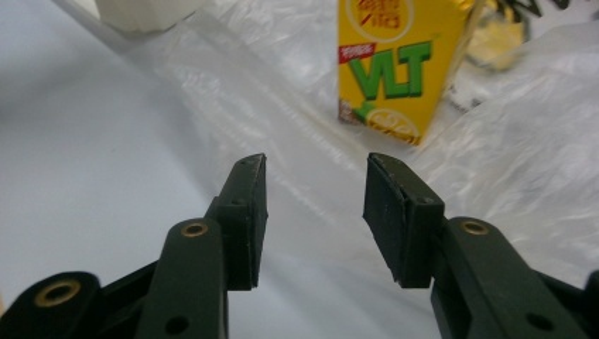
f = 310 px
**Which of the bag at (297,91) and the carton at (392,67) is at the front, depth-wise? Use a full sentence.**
In the comparison between the bag at (297,91) and the carton at (392,67), the closer to the camera is the carton.

